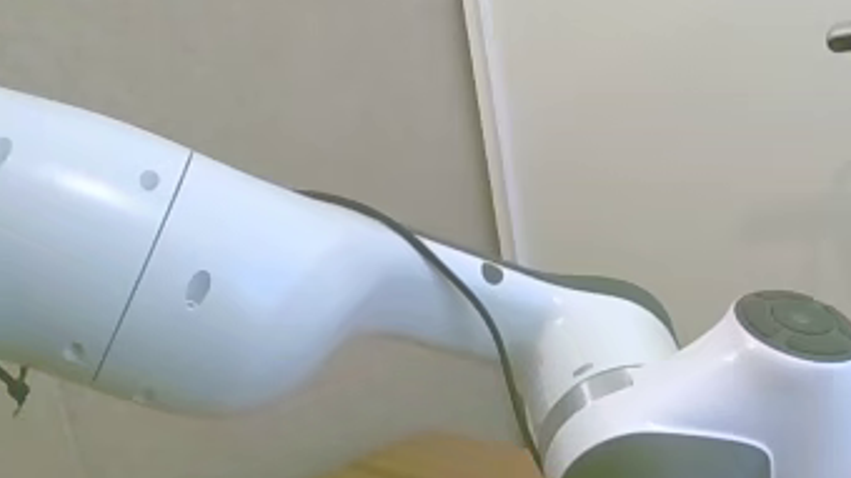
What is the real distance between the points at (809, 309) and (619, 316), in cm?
10.9
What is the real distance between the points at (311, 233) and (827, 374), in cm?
25.2
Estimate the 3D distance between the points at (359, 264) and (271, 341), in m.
0.07
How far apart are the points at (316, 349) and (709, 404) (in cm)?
19.0
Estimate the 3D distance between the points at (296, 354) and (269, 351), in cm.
1.5
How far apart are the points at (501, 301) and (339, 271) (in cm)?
14.0
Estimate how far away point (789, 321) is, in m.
0.50
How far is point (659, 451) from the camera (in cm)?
47.7
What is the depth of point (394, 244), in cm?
49.6
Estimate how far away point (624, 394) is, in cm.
49.8
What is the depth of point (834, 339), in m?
0.49
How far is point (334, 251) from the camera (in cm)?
42.6
